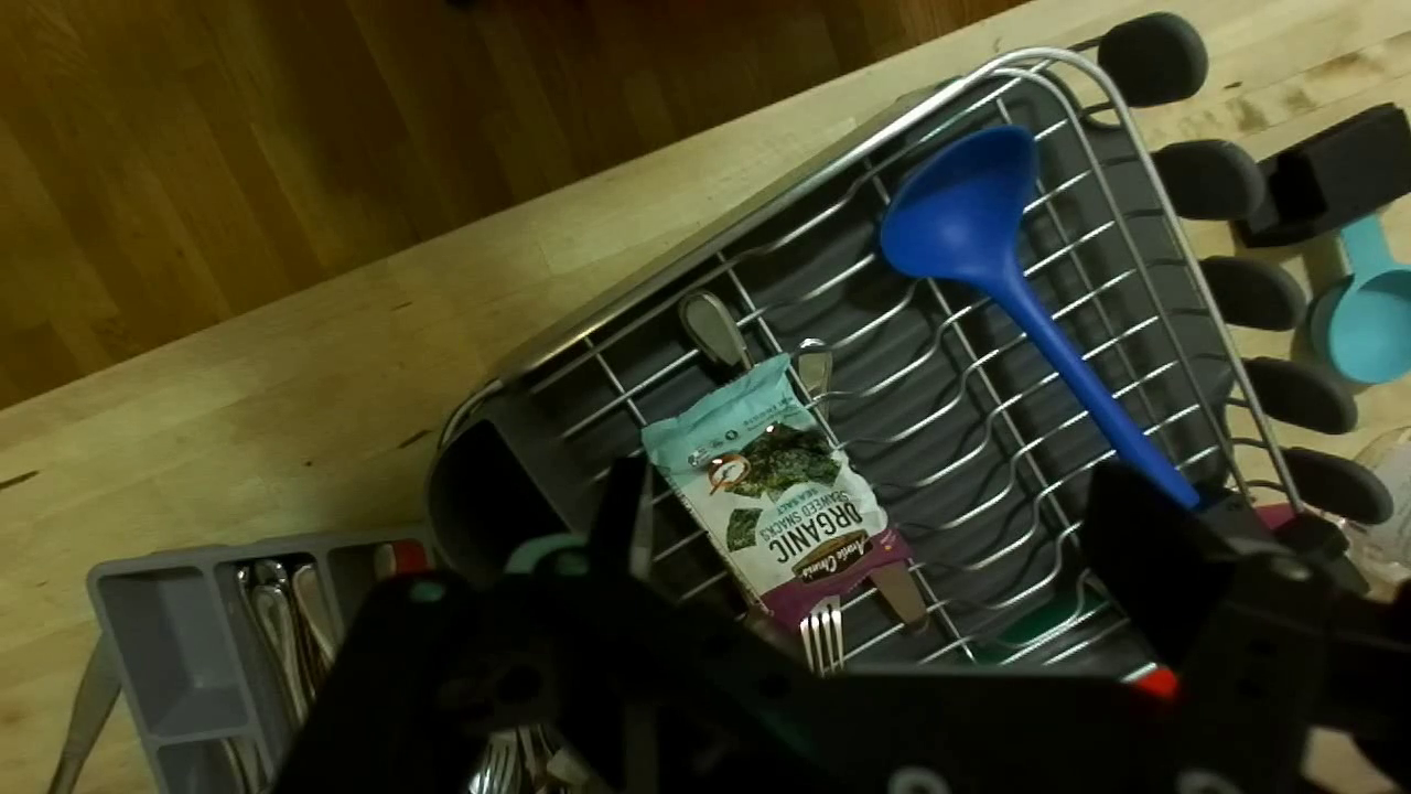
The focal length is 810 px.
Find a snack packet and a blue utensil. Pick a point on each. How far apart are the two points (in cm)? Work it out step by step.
Snack packet: pixel (772, 489), depth ≈ 41.6 cm
Blue utensil: pixel (1364, 307), depth ≈ 50.1 cm
Gap across the image ≈ 38.6 cm
Depth gap = 50.1 - 41.6 = 8.5 cm
Total distance = sqrt(gap across the image^2 + depth gap^2) = sqrt(38.6^2 + 8.5^2) = 39.5 cm
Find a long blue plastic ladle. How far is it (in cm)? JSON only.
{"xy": [952, 218], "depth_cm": 42.0}
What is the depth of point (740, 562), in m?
0.425
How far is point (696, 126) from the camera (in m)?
1.418
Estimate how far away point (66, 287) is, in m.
1.445
